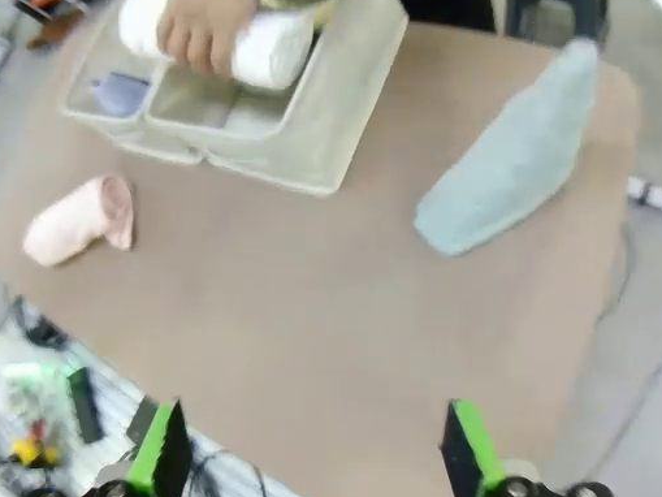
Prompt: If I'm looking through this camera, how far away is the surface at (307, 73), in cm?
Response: The distance from the camera to the surface at (307, 73) is 43.8 cm.

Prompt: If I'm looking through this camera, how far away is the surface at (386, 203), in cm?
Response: The distance from the camera to the surface at (386, 203) is 53.4 cm.

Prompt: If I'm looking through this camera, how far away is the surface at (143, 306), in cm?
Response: The distance from the camera to the surface at (143, 306) is 63.6 cm.

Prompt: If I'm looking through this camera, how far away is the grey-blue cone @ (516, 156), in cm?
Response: The distance from the camera to the grey-blue cone @ (516, 156) is 37.0 cm.

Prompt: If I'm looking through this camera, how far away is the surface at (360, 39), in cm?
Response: The distance from the camera to the surface at (360, 39) is 49.8 cm.

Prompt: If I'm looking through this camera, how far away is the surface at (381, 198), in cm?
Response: The distance from the camera to the surface at (381, 198) is 53.8 cm.

